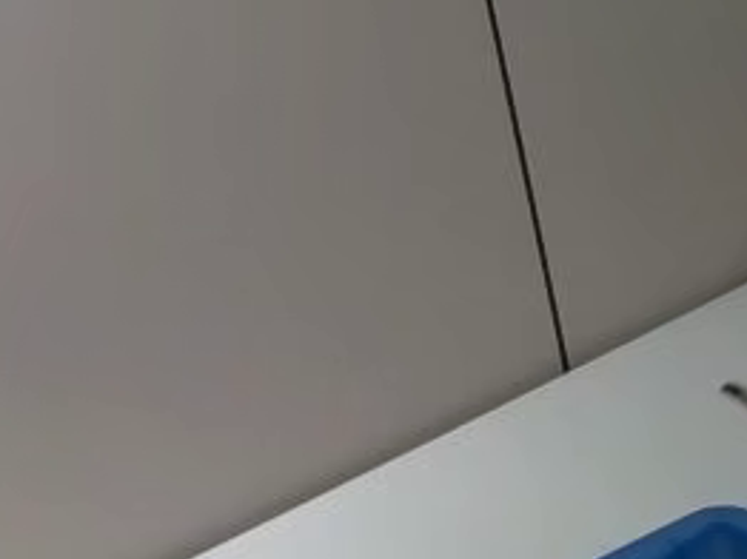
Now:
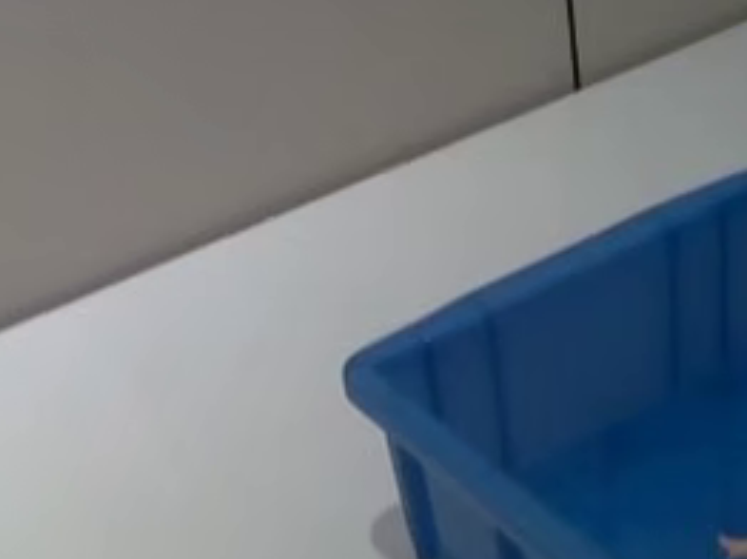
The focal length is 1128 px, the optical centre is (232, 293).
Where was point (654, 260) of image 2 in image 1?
out of view
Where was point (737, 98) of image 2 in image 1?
[718, 381]
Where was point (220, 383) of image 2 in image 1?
out of view
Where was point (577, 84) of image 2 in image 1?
[564, 365]
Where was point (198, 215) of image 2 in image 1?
[195, 522]
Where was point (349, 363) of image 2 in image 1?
out of view
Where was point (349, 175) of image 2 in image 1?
[343, 471]
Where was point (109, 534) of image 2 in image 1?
out of view
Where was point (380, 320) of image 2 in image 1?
out of view
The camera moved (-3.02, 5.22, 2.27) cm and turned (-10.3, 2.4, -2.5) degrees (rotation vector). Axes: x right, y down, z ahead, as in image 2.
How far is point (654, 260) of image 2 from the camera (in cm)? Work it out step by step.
Same point in image 1: out of view, so can't triangulate
Estimated depth: about 36.8 cm
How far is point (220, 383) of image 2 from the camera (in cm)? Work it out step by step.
Same point in image 1: out of view, so can't triangulate
Estimated depth: about 46.9 cm
